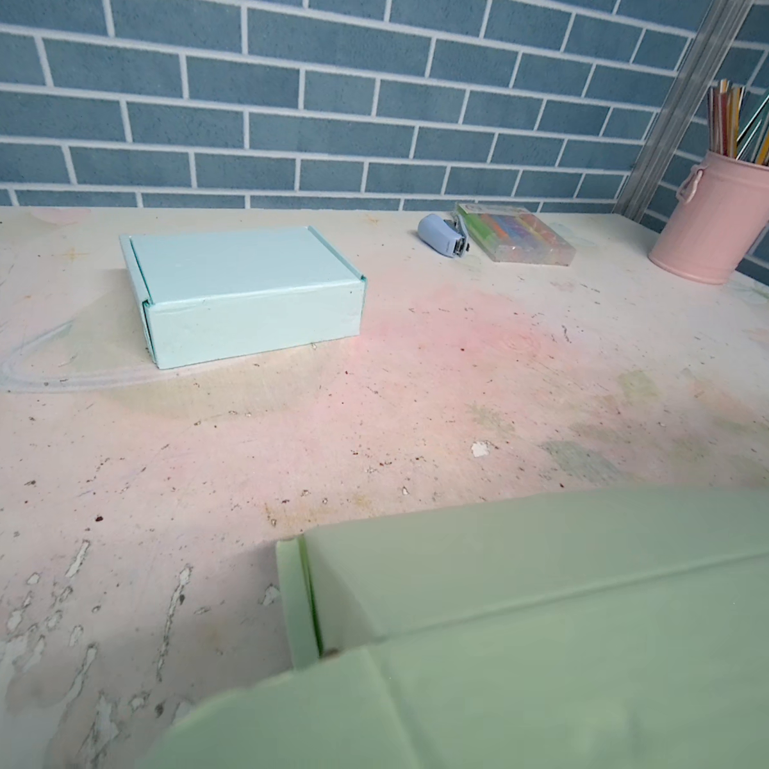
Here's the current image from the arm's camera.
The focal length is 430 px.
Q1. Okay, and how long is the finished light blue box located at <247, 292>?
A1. about 6.0 inches

